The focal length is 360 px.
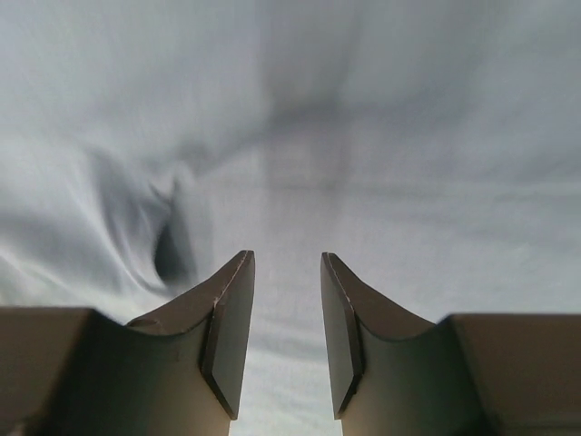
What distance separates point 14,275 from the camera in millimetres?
271

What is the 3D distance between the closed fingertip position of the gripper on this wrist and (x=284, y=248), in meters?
0.06

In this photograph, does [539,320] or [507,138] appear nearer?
[539,320]

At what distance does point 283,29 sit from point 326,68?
0.03 m

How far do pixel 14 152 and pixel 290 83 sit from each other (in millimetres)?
184

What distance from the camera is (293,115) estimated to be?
0.578 ft

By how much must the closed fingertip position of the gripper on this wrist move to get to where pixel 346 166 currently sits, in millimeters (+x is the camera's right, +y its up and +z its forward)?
(31, 44, 32)

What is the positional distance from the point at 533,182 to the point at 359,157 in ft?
0.27

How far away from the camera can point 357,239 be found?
0.20m

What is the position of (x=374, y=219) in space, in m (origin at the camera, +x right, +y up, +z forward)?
(0.044, -0.001, 0.190)

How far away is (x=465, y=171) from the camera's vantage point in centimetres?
17.0

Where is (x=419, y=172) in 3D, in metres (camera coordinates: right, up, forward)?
(0.063, 0.022, 0.175)

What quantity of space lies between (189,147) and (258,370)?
164 mm

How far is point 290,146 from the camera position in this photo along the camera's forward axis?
18.3 centimetres

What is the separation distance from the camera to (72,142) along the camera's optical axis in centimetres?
21.0

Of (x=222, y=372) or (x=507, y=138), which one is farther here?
(x=507, y=138)

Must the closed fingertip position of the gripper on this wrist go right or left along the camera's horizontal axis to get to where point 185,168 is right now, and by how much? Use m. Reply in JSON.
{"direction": "left", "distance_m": 0.057}

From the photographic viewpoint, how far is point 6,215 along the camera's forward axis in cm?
24.7

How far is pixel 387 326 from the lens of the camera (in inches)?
2.83

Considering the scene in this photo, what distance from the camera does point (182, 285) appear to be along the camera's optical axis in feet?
0.78

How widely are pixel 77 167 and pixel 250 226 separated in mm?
113

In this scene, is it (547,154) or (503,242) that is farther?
(503,242)

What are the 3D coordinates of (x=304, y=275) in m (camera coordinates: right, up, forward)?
(0.008, -0.035, 0.215)

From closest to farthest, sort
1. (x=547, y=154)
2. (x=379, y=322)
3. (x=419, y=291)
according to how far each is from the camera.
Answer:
(x=379, y=322), (x=547, y=154), (x=419, y=291)

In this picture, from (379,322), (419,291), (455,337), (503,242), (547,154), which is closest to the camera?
(455,337)

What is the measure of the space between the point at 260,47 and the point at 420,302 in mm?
162

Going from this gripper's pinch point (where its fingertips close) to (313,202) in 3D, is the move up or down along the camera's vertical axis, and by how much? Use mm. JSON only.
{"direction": "up", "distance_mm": 26}
